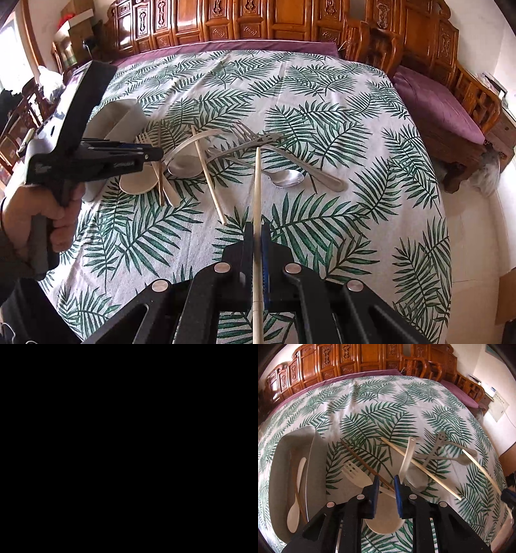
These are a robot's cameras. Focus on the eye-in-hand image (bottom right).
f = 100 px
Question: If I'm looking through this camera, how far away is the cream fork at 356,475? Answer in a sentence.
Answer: The cream fork at 356,475 is at a depth of 13.6 cm.

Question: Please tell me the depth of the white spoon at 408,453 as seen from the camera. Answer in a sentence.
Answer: From the viewpoint of this photo, the white spoon at 408,453 is 15.0 cm away.

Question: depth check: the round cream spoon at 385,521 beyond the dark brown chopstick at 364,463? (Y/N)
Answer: N

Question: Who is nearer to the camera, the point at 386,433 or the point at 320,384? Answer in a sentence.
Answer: From the camera's viewpoint, the closer of the point at 386,433 and the point at 320,384 is the point at 386,433.

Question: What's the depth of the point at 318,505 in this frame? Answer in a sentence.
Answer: The point at 318,505 is at a depth of 9.7 cm.

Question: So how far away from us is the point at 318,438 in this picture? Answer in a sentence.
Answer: Along the camera's viewing axis, the point at 318,438 is 13.5 cm out.

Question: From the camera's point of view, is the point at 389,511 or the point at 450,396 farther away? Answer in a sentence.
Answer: Between the point at 450,396 and the point at 389,511, the one lying at greater depth is the point at 450,396.

